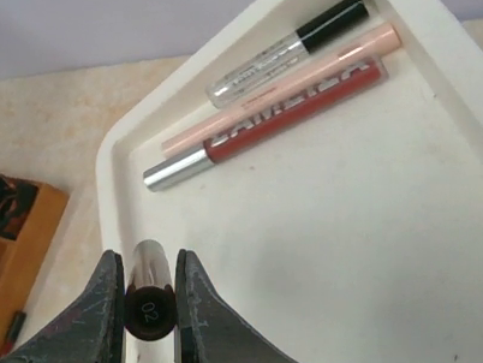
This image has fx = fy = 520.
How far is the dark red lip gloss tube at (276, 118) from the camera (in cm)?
25.9
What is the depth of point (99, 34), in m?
0.736
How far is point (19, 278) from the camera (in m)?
0.680
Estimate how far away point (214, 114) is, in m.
0.280
